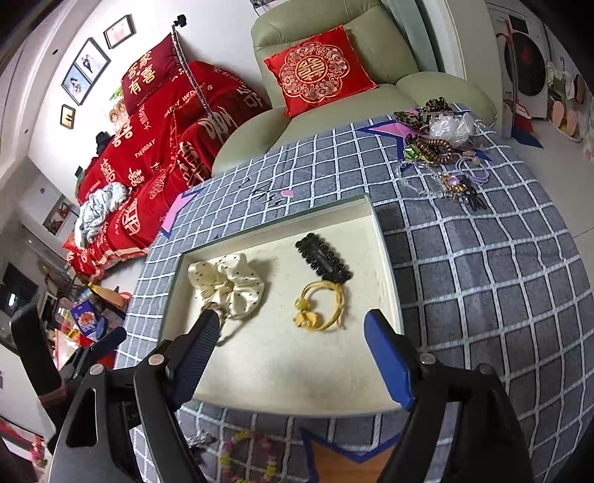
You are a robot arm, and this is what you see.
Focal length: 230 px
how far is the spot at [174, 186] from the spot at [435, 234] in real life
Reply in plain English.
About 119.3 cm apart.
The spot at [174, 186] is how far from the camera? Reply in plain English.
The depth is 105.9 cm.
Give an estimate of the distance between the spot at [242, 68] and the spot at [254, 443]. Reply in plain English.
Close to 185.8 cm.
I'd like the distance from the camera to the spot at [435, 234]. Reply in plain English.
The camera is 20.6 cm from the spot at [435, 234].
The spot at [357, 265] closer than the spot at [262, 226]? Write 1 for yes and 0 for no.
1
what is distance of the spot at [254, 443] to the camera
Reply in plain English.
Roughly 16.8 cm from the viewpoint.
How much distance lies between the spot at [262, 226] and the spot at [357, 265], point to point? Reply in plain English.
12.8 cm or so.
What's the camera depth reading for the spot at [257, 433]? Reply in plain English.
I'd estimate 17.3 cm.
